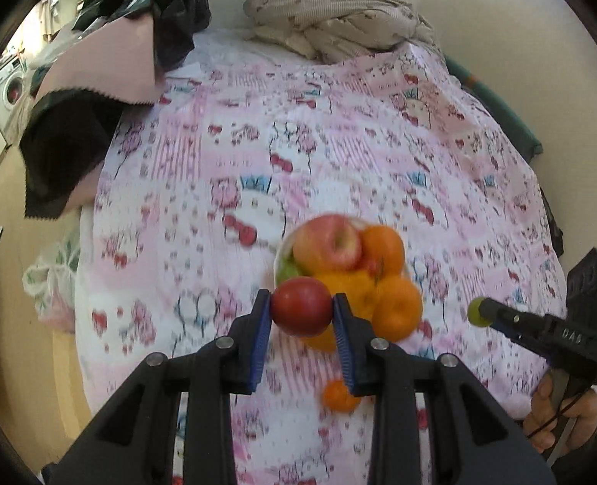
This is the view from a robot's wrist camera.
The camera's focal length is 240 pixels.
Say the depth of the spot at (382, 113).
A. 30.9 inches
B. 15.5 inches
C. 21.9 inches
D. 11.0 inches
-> C. 21.9 inches
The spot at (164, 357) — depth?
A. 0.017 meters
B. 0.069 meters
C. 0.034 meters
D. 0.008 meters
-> B. 0.069 meters
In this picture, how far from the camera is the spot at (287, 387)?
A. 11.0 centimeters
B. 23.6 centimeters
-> B. 23.6 centimeters
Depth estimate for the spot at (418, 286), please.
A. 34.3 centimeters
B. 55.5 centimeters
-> A. 34.3 centimeters
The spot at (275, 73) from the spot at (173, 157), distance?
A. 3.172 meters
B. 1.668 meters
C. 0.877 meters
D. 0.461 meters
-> D. 0.461 meters
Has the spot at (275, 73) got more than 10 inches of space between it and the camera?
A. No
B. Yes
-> B. Yes
